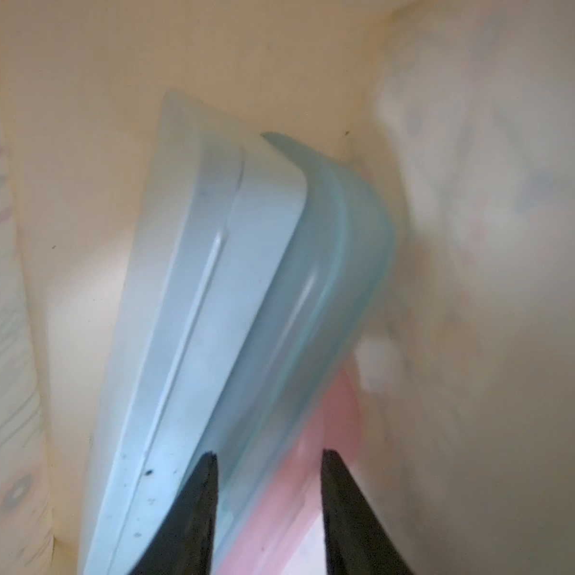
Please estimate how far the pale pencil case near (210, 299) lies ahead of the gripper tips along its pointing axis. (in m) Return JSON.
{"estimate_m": 0.015}
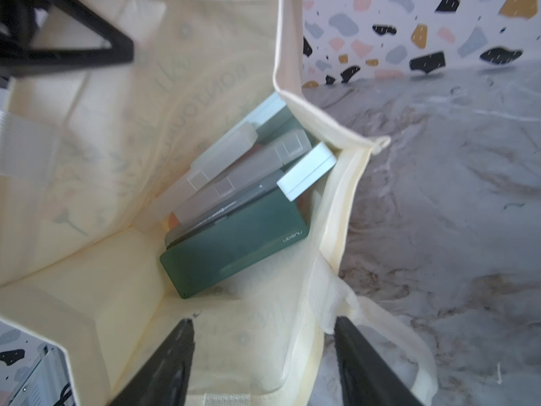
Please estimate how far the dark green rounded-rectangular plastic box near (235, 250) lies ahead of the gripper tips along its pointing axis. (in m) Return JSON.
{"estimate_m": 0.163}
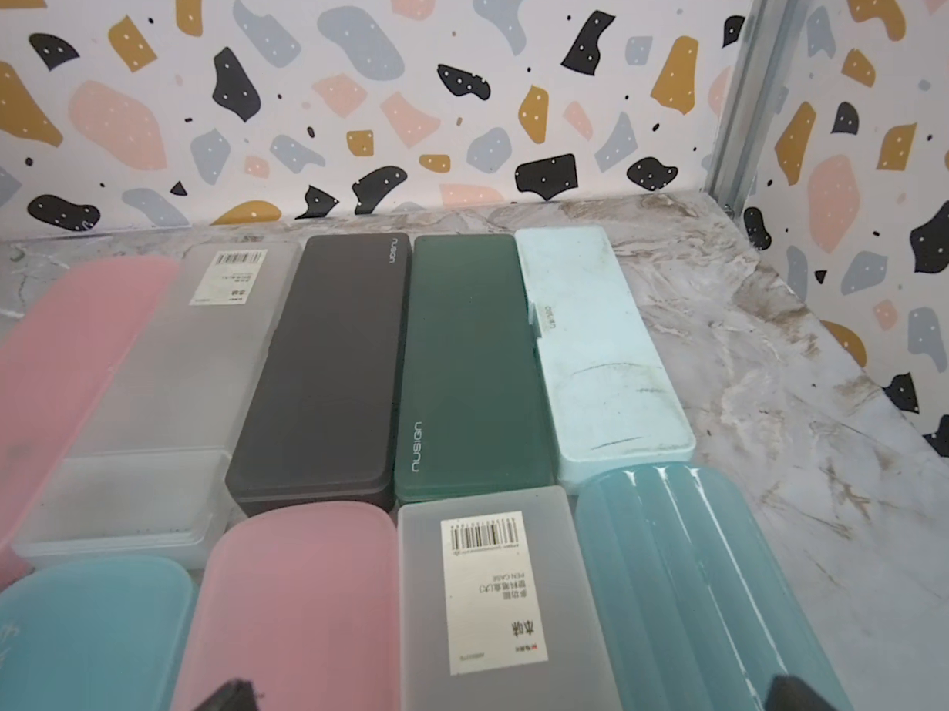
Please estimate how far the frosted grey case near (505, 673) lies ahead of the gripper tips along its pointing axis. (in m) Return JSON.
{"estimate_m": 0.057}
